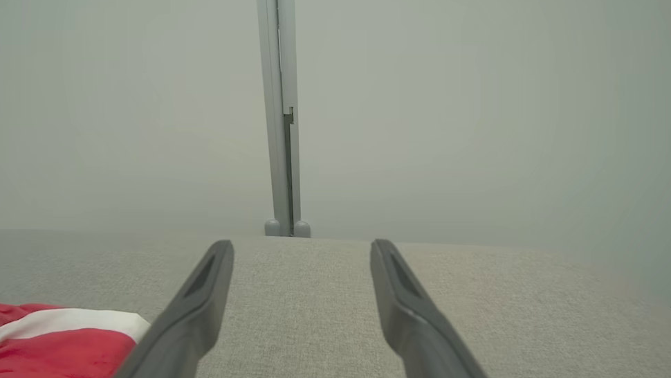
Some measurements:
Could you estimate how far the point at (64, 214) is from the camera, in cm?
84 cm

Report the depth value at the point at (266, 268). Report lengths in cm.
39 cm

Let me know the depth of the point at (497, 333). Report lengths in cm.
31 cm

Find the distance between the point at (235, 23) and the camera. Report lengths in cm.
67 cm

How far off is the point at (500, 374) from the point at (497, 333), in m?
0.05 m

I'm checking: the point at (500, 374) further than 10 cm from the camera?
Yes

